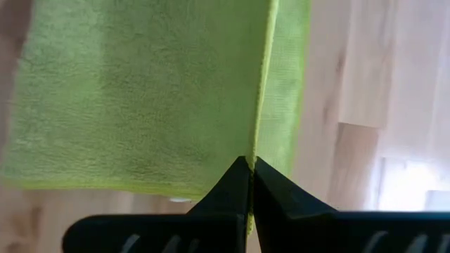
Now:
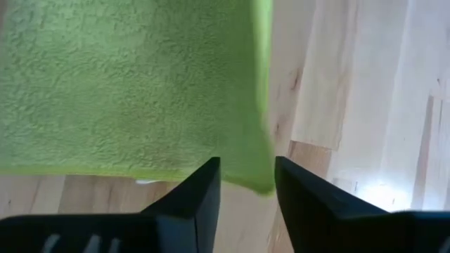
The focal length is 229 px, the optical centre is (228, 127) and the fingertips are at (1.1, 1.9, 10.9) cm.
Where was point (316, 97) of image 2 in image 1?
[361, 77]
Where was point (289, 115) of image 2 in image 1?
[335, 97]
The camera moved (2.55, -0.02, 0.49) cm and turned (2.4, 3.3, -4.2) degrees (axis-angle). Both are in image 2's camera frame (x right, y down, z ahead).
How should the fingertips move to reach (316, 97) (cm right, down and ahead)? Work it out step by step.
In image 1: (361, 77)
Lens distortion: small
Without the rotation = (361, 77) rotated by (-2.4, -3.3, 4.2) degrees = (346, 97)
Shift in x = 346 − 316 = 30 px
Pixels from centre = 346 − 228 = 118 px
Depth = (focal length × move right − pixels from centre × move ahead) / shift = (229 × 2.55 − 118 × 0.49) / 30 = (583.95 − 57.82) / 30 = 526.13 / 30 = 17.5 cm
Right of the camera = (x − centre x) × depth / focal length = (316 − 228) × 17.5 / 229 = 6.7 cm
Down from the camera = (y − centre y) × depth / focal length = (97 − 127) × 17.5 / 229 = -2.3 cm
Offset = (right, down, depth) − fingertips = (6.7, -2.3, 17.5) − (1.1, 1.9, 10.9) = (5.6, -4.2, 6.6) cm
Between the fingers? no
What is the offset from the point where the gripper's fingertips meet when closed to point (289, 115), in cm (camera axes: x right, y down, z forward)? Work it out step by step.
In image 1: (335, 97)
Lens distortion: small
Without the rotation = (335, 97) rotated by (-2.4, -3.3, 4.2) degrees = (320, 115)
Shift in x = 320 − 289 = 31 px
Pixels from centre = 320 − 228 = 92 px
Depth = (focal length × move right − pixels from centre × move ahead) / shift = (229 × 2.55 − 92 × 0.49) / 31 = (583.95 − 45.08) / 31 = 538.87 / 31 = 17.4 cm
Right of the camera = (x − centre x) × depth / focal length = (289 − 228) × 17.4 / 229 = 4.6 cm
Down from the camera = (y − centre y) × depth / focal length = (115 − 127) × 17.4 / 229 = -0.9 cm
Offset = (right, down, depth) − fingertips = (4.6, -0.9, 17.4) − (1.1, 1.9, 10.9) = (3.5, -2.8, 6.5) cm
Between the fingers? no
